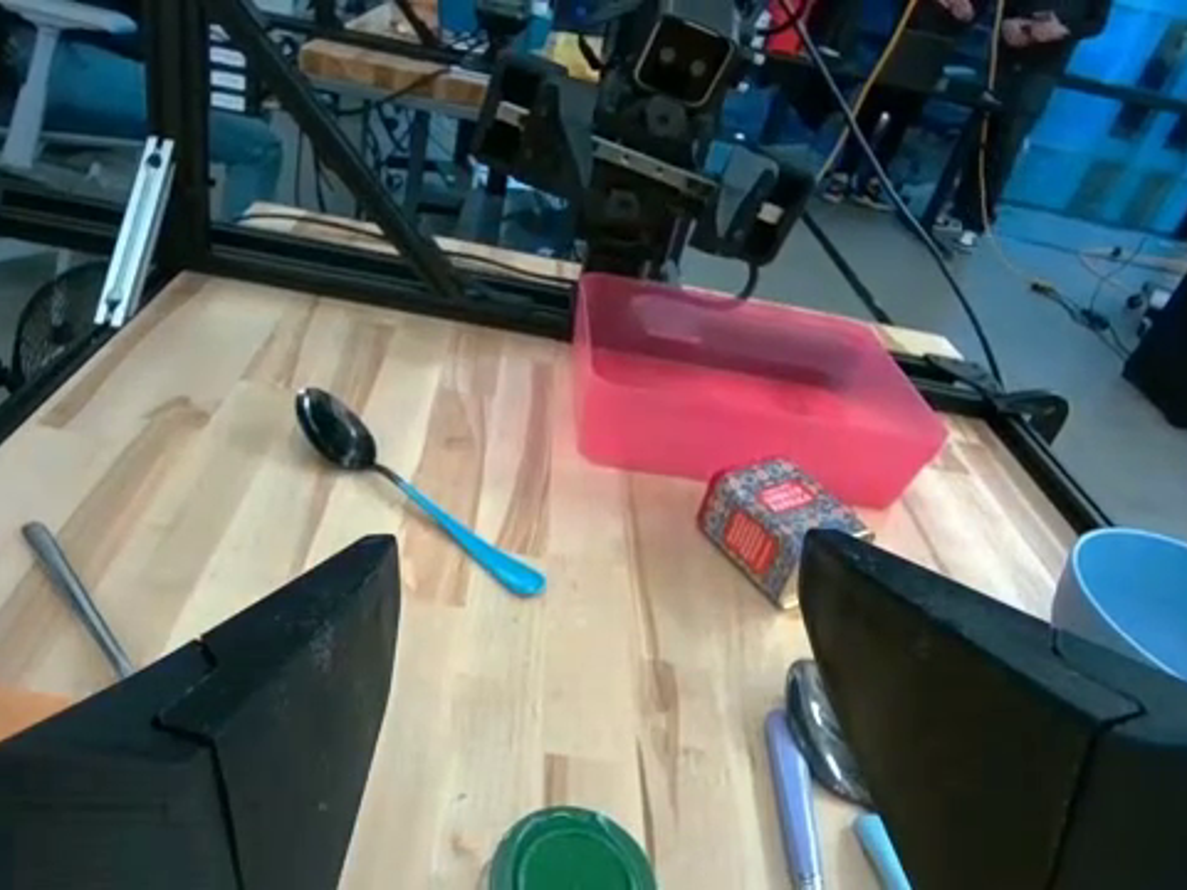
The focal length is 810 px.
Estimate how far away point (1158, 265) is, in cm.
441.3
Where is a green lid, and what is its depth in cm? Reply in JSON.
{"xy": [565, 851], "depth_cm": 21.1}
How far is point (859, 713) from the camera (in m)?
0.103
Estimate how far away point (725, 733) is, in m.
0.387
